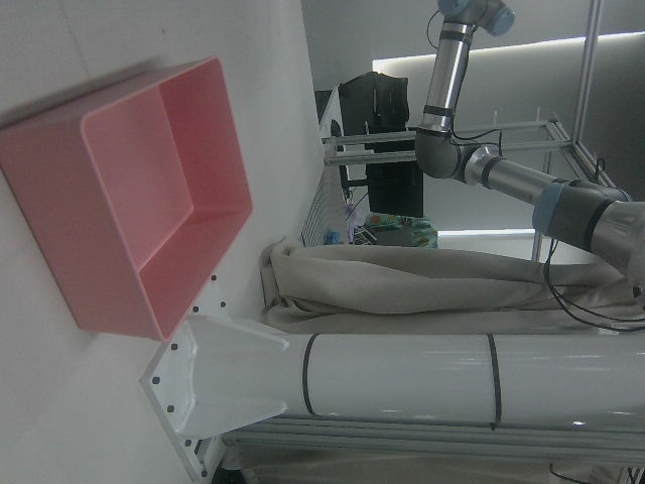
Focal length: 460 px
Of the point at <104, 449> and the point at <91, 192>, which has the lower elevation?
It's the point at <104, 449>.

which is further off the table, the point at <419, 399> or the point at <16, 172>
It's the point at <419, 399>.

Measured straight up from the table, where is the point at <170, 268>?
It's 4.0 cm up.

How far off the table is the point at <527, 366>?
It's 49.5 cm up.

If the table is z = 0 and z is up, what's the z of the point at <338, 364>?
Its height is 24.2 cm.

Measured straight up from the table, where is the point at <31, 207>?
It's 1.5 cm up.

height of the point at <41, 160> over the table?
Its height is 4.9 cm.

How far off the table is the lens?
It's 36.3 cm up.

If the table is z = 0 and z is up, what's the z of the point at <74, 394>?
It's 0.0 cm up.

